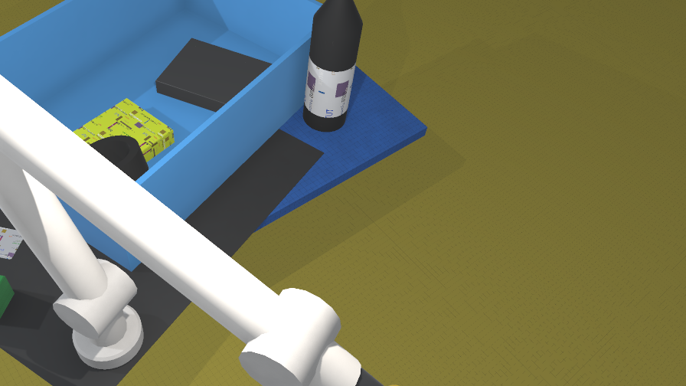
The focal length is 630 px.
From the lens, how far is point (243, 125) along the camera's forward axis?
1.093 meters

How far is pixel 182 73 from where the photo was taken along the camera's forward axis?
49.35 inches

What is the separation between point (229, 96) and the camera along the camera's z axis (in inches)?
48.39

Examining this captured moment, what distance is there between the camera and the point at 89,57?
49.24 inches

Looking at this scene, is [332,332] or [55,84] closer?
[332,332]

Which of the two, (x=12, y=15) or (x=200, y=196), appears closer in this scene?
(x=200, y=196)

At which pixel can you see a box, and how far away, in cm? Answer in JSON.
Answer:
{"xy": [208, 75], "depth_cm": 125.9}

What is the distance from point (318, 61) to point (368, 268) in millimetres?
828

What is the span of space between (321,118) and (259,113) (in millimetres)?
142

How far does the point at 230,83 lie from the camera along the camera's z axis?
1253 millimetres

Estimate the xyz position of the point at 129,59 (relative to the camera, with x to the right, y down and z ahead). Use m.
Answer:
(-0.446, -0.278, 1.307)

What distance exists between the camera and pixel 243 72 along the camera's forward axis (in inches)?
50.32

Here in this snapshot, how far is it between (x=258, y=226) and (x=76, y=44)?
51.3 cm

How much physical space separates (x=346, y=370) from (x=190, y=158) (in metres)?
0.502

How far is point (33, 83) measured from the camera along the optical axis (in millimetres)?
1155

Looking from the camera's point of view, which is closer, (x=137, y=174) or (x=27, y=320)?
(x=27, y=320)

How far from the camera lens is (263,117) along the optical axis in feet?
3.781

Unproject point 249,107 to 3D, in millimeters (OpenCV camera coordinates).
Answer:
(-162, -147, 1081)
